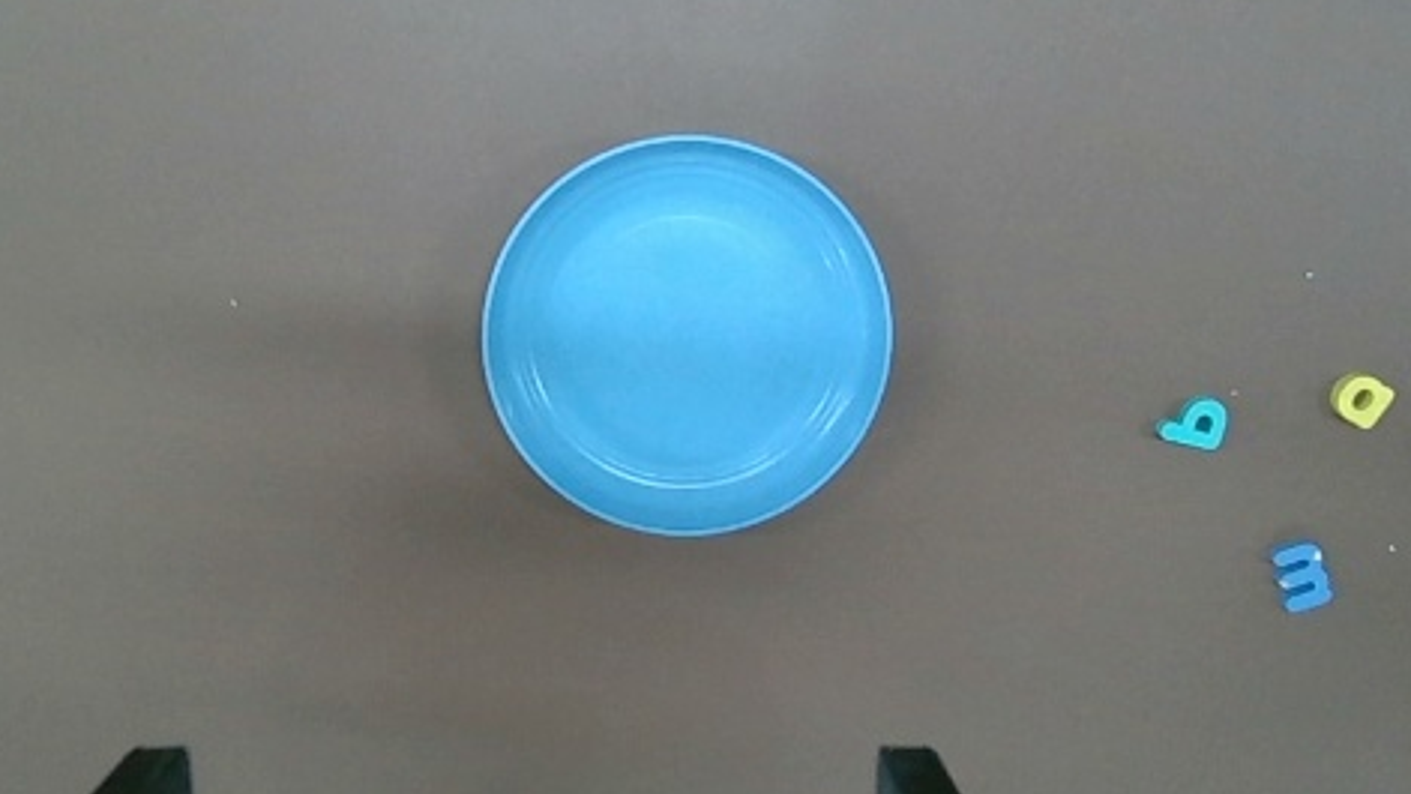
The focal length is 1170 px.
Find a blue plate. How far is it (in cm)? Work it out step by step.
Location: (684, 319)
Endpoints: (544, 478), (830, 192)
Span in pixels = √((830 − 544)² + (478 − 192)²) = 404 px
Physical span ≈ 19.6 cm
Distance from the camera = focal length × physical span / span in pixels = 1170 × 19.6 / 404 = 56.8 cm
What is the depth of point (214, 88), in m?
0.557
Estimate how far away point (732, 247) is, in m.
0.566
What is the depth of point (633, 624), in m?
0.611
